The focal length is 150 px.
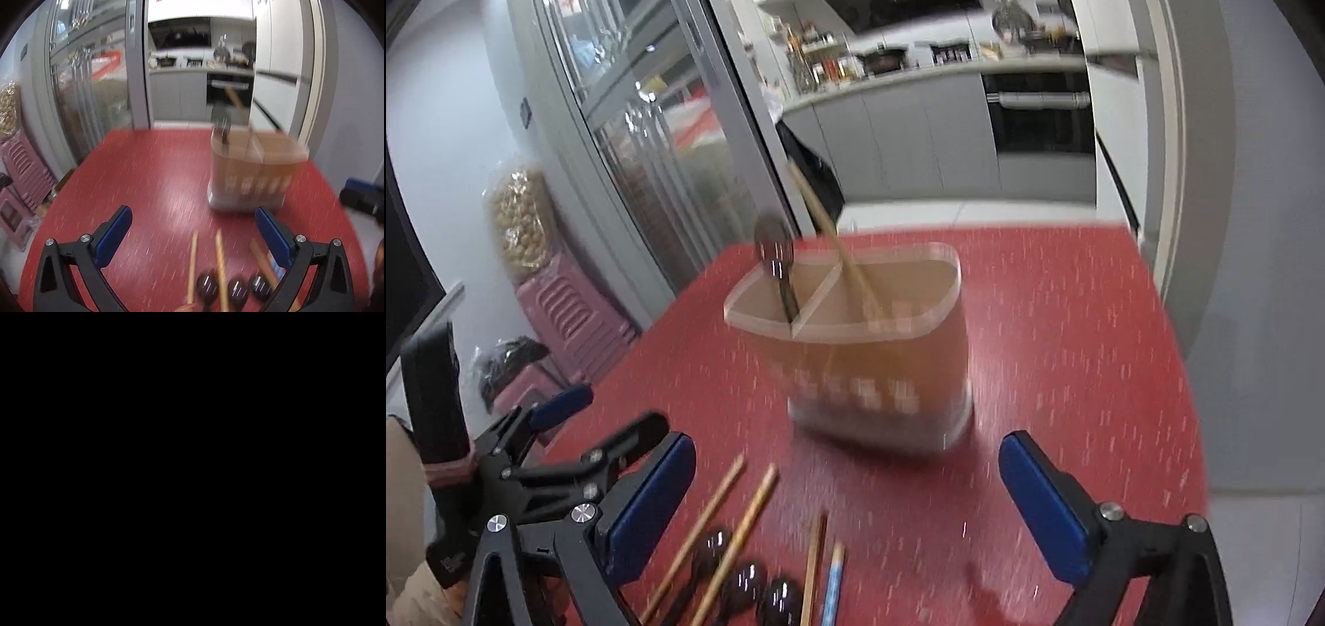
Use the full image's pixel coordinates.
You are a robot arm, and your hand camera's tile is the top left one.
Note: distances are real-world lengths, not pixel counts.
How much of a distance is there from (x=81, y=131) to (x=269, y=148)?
38.24 inches

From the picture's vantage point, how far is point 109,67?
1.779 feet

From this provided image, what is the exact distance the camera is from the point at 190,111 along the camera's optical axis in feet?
6.513

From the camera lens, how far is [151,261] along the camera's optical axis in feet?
0.618

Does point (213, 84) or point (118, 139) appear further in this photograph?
point (213, 84)

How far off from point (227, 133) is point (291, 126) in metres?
0.521

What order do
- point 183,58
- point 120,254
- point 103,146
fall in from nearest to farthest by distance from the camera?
point 120,254 → point 103,146 → point 183,58

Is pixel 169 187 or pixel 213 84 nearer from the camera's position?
pixel 169 187

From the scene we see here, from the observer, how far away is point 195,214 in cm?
26.4

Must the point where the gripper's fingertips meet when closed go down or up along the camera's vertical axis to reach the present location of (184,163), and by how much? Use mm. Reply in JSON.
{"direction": "up", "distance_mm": 36}

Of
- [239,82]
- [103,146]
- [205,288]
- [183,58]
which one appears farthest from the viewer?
[183,58]

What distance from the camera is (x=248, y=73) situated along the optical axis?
151.6 centimetres

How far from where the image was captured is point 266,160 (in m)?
0.184

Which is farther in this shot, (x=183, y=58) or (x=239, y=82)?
(x=183, y=58)

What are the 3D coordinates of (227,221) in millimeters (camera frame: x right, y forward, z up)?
(61, 251, -103)

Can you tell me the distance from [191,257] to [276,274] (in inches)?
5.66

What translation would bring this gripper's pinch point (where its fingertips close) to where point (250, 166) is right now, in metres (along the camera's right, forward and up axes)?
(0.079, 0.065, 0.032)

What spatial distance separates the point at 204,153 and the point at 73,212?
38.6cm

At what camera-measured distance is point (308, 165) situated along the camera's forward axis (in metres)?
0.377

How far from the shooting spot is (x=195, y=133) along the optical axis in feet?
1.763

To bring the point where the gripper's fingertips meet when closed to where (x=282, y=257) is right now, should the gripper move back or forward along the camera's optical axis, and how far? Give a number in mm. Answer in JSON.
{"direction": "back", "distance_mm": 71}

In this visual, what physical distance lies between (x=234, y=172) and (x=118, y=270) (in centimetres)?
24.0

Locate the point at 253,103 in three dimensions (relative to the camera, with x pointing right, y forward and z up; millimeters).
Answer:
(569, 1255, 580)

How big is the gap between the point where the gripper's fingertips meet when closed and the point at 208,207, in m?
0.157

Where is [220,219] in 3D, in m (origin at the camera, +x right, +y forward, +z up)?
(0.049, 0.255, -0.100)

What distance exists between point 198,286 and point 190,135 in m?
0.456

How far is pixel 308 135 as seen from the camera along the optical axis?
0.425 m
